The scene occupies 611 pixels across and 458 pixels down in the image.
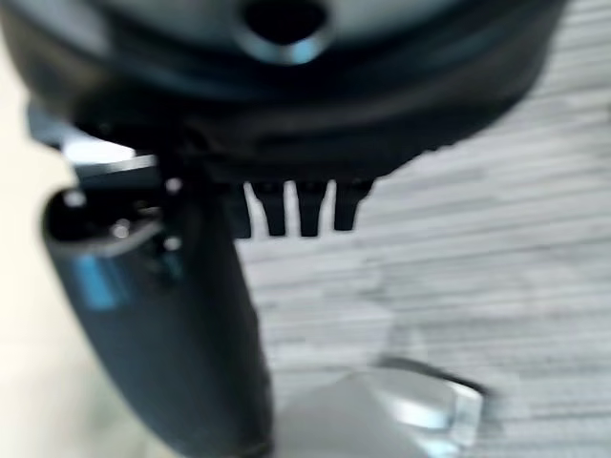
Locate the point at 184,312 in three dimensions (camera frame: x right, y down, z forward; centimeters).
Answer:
(-2.5, 1.6, 6.1)

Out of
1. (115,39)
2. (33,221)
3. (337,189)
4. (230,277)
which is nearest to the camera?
(115,39)

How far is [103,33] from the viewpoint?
0.135 ft

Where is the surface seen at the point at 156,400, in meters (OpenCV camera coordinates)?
(-0.035, 0.038, 0.068)

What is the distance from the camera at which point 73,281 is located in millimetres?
54

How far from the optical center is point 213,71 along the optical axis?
4.6 centimetres

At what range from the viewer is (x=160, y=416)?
0.233 feet

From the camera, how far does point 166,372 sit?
65 millimetres

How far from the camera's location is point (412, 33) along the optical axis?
45 mm

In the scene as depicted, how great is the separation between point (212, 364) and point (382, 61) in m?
0.072

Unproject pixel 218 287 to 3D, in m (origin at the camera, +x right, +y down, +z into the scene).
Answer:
(-0.020, 0.011, 0.066)

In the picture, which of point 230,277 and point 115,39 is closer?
point 115,39

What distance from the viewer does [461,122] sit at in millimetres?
62

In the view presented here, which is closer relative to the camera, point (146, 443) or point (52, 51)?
point (52, 51)

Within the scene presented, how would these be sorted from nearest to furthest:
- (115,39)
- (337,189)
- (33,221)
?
(115,39)
(337,189)
(33,221)

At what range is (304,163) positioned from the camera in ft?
0.225

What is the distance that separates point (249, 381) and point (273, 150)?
2.39 inches

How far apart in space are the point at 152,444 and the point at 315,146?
462 millimetres

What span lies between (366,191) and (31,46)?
9.6cm

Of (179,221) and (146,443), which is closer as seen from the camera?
(179,221)

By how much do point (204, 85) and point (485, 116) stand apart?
0.186 ft

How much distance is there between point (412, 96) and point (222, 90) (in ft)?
0.112

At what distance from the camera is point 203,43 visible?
4.4 cm
